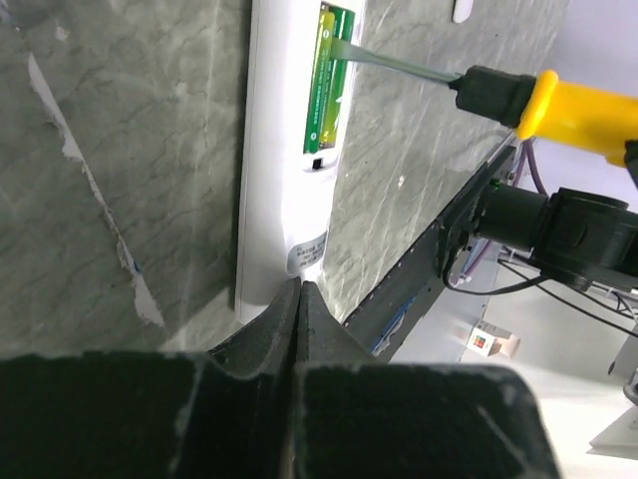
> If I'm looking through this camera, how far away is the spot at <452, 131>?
0.299 m
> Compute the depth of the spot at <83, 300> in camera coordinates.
0.109 m
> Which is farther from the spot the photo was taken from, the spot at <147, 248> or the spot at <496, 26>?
the spot at <496, 26>
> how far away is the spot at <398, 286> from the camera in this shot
0.321 m
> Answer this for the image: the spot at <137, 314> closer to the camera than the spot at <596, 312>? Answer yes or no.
yes
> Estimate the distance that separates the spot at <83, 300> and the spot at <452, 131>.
0.274 m
